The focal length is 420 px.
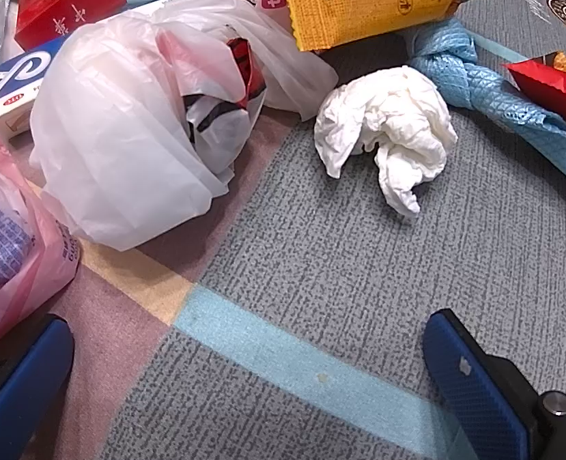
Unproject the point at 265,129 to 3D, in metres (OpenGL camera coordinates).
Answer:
(-0.007, 0.039, -0.158)

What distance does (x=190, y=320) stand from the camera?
11.7 cm

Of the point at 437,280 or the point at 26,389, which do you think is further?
the point at 437,280

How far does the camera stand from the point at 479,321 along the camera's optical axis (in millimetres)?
121

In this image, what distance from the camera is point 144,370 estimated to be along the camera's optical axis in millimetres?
107

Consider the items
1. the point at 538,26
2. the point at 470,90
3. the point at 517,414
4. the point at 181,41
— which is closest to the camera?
the point at 517,414

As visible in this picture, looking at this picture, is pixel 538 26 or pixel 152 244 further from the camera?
pixel 538 26

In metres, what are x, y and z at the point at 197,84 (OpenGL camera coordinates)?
(-0.021, 0.035, -0.097)

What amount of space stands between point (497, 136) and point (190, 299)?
14.4 centimetres

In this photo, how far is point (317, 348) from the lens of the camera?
115mm

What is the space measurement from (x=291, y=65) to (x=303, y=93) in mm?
12

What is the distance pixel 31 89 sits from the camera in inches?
5.33

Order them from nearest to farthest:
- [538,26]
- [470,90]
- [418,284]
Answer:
[418,284] < [470,90] < [538,26]

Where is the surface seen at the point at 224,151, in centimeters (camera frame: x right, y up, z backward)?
(-1.6, 2.1, -11.1)

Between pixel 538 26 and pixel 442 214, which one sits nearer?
pixel 442 214

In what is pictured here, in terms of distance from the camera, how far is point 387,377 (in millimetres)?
111

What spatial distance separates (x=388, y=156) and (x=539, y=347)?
0.271 feet

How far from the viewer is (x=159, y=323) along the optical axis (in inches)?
4.55

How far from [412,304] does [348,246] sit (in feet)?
0.091

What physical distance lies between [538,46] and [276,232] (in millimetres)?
222

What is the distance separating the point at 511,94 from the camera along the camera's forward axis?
0.473ft

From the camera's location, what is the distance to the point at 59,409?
0.098 m

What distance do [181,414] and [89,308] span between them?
42 mm
